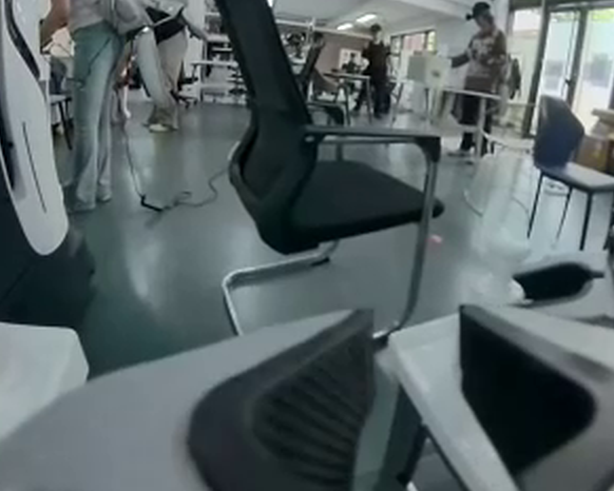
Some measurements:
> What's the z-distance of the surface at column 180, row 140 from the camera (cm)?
283.8 centimeters
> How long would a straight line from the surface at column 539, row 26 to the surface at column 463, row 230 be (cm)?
464.2 centimeters
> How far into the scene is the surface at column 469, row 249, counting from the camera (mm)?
1447 millimeters
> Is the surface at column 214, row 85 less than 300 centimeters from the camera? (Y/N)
N
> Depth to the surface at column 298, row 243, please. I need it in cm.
69.7 centimeters
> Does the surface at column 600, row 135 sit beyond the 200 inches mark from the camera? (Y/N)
N
